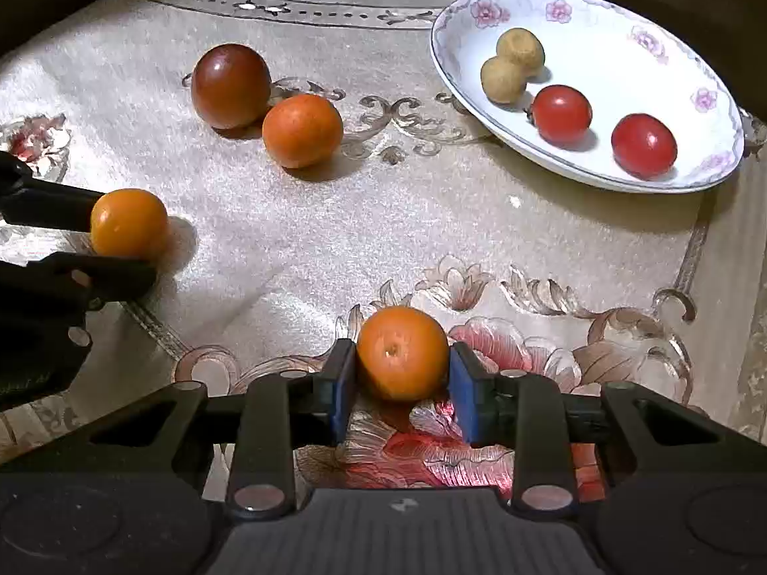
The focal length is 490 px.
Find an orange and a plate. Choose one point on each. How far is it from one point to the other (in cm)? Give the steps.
Orange: pixel (402, 349), depth ~ 12.9 cm
Plate: pixel (629, 66), depth ~ 27.6 cm
Gap across the image ~ 19.8 cm
Depth gap = 27.6 - 12.9 = 14.7 cm
Distance = sqrt(gap across the image**2 + depth gap**2) = sqrt(19.8**2 + 14.7**2) = 24.7 cm
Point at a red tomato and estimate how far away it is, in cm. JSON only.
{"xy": [644, 147], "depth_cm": 20.6}
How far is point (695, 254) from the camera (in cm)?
20.6
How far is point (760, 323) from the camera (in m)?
0.184
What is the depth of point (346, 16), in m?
0.298
